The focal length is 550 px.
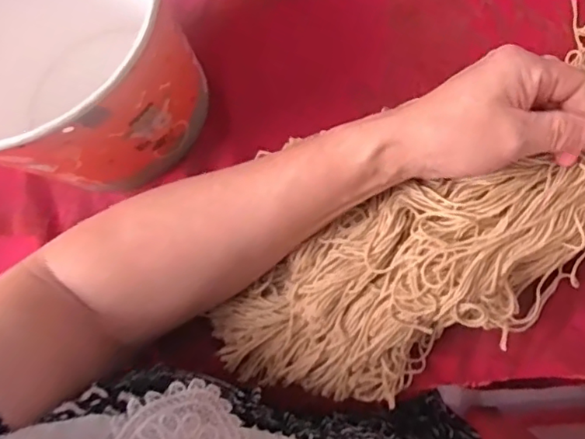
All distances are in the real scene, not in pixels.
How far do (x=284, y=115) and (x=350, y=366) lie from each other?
194 mm

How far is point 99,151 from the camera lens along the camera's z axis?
357 millimetres

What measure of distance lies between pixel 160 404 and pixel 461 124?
204 mm

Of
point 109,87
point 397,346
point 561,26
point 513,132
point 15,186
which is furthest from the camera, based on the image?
point 15,186

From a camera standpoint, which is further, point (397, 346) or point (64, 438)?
point (397, 346)

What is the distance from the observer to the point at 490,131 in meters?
0.27

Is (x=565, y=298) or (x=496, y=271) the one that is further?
(x=565, y=298)

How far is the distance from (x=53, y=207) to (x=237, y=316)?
0.571 feet

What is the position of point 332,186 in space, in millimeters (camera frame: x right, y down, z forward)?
(23, -19, 310)

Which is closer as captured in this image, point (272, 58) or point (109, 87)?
point (109, 87)

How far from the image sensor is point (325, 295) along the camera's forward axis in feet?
1.12

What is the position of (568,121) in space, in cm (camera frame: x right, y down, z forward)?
(15.0, -5.2, 27.5)

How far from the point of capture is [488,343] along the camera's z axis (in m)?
0.36

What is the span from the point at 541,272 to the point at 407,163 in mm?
119

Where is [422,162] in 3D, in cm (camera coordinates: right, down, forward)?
(7.1, -3.1, 29.2)

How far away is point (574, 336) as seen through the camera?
1.136 feet

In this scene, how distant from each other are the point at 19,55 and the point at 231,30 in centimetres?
15.6

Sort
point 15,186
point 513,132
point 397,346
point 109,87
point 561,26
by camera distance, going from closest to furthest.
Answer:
point 513,132 → point 109,87 → point 397,346 → point 561,26 → point 15,186

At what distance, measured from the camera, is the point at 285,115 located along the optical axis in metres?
0.43

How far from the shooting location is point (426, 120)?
283 millimetres

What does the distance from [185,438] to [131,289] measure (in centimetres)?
8.0

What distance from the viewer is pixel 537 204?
0.993ft

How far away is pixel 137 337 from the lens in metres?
0.35
